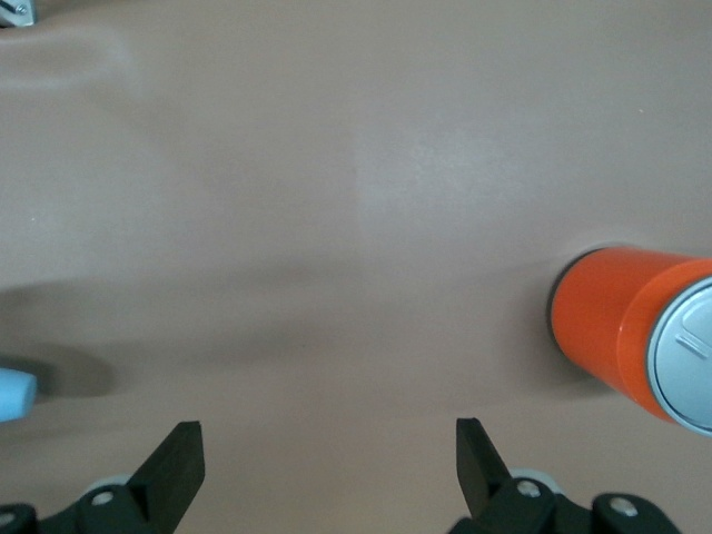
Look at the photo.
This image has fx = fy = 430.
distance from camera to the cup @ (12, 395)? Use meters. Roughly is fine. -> 0.55 m.
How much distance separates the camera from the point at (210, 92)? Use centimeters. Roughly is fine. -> 57 cm.
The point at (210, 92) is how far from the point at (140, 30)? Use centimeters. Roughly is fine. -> 12 cm.
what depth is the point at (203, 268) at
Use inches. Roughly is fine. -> 24 in.
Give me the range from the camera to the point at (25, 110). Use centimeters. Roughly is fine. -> 57 cm.
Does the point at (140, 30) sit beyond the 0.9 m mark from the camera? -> No.
